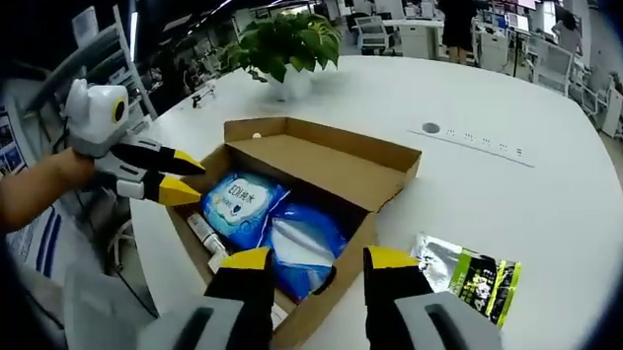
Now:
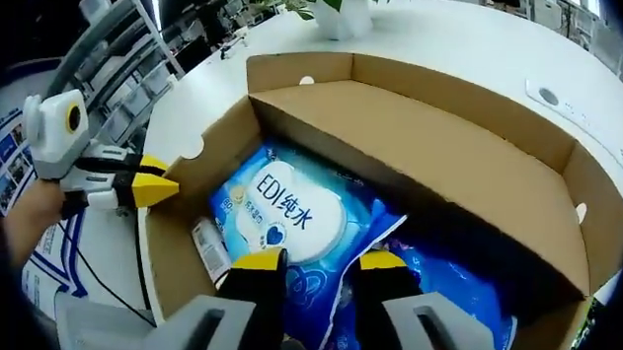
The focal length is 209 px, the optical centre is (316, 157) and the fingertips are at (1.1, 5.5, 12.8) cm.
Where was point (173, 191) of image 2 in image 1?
[194, 199]
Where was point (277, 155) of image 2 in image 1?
[240, 176]
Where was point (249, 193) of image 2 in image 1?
[223, 195]
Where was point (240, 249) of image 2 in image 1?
[219, 223]
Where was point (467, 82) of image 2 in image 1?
[347, 132]
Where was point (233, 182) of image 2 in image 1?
[214, 192]
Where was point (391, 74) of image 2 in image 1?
[306, 130]
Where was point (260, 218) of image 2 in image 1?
[230, 203]
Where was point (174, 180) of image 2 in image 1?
[195, 191]
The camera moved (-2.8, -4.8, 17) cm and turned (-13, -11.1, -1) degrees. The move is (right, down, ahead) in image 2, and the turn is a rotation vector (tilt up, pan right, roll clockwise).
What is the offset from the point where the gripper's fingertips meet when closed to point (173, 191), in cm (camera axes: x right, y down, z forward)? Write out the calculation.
Same point in image 1: (194, 199)
Lens distortion: too large to triangulate
Depth by eye: about 16.0 cm
Right of the camera: about -13.4 cm
Down from the camera: about 3.2 cm
From the fingertips = (right, down, depth) - fingertips = (-13.4, 3.2, 16.0) - (1.1, 5.5, 12.8) = (-14.5, -2.3, 3.2) cm
Is that point where the fingertips would close? no
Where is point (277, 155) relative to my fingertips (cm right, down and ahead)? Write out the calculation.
Same point in image 1: (240, 176)
Lens distortion: too large to triangulate
Depth by eye: about 19.8 cm
Right of the camera = (x - centre x) * depth / focal length = (277 - 316) * 19.8 / 209 = -3.7 cm
Down from the camera = (y - centre y) * depth / focal length = (155 - 157) * 19.8 / 209 = -0.2 cm
From the fingertips = (right, down, depth) - fingertips = (-3.7, -0.2, 19.8) - (1.1, 5.5, 12.8) = (-4.8, -5.7, 7.0) cm
Is that point where the fingertips would close? no
